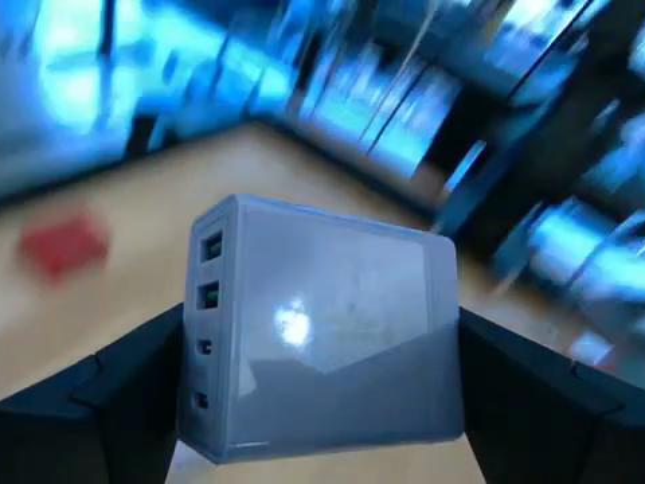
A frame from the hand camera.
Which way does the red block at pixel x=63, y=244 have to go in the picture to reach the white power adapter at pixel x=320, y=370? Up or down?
Down
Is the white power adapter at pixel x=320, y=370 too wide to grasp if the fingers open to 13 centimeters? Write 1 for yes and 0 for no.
0
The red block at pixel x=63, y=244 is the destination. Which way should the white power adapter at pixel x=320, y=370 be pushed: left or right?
Left
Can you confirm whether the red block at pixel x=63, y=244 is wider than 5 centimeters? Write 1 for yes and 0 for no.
1
